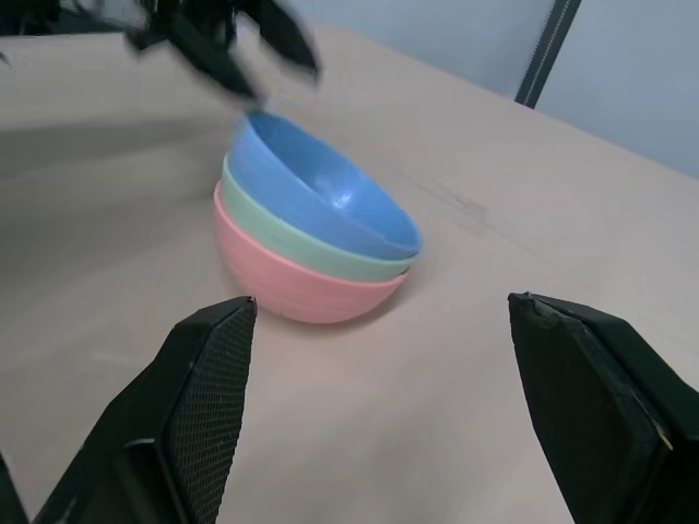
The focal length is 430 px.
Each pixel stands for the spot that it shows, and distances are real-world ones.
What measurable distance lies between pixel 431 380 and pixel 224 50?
9.52 inches

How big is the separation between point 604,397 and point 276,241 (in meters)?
0.189

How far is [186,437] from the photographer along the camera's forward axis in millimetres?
61

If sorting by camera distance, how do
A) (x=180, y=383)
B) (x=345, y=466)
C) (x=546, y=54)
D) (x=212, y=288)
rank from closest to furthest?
1. (x=180, y=383)
2. (x=345, y=466)
3. (x=212, y=288)
4. (x=546, y=54)

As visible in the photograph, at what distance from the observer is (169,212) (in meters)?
0.342

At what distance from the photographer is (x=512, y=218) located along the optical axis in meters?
0.434

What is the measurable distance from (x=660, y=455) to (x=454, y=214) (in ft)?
1.234

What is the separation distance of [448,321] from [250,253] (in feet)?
0.490

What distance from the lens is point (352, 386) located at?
0.255 meters

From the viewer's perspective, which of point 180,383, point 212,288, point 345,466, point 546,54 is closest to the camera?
point 180,383

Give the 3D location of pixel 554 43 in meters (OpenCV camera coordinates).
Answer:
(0.418, -0.432, 0.845)

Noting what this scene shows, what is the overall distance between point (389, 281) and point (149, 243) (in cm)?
18.0

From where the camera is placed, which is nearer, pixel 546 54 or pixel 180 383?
pixel 180 383

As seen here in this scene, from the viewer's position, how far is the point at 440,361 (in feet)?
0.917

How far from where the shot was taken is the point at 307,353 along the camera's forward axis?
0.269 metres

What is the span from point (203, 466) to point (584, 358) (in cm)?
6.3

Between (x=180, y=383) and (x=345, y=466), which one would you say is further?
(x=345, y=466)

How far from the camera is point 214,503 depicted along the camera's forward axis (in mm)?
72

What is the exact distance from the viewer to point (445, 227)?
399 mm

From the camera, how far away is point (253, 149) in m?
0.236

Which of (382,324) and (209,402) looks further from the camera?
(382,324)

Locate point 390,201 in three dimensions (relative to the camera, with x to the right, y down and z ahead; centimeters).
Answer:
(3.4, -4.3, 31.3)

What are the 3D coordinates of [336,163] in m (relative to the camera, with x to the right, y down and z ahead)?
(-0.005, -0.073, 0.321)
